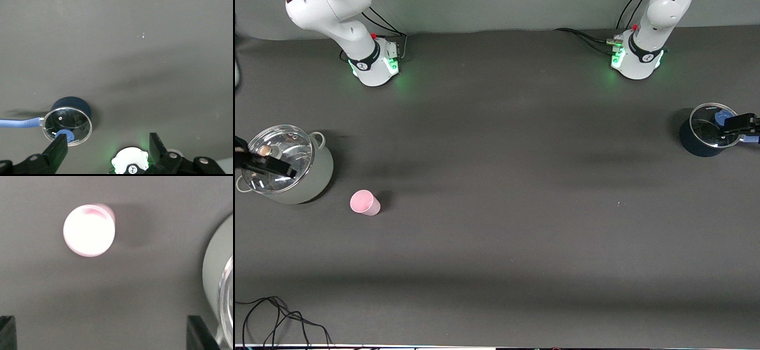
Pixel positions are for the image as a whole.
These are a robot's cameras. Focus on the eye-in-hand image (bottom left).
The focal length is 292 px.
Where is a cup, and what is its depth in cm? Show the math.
Pixel: (89, 229)
Endpoints: (89, 204), (89, 257)
Span in pixels = 257 − 204 = 53 px
Real span ≈ 8.4 cm
Distance = focal length × real span / span in pixels = 292 × 8.4 / 53 = 46.3 cm
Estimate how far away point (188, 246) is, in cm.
50.4
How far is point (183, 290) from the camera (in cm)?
52.1
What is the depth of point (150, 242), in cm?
51.1
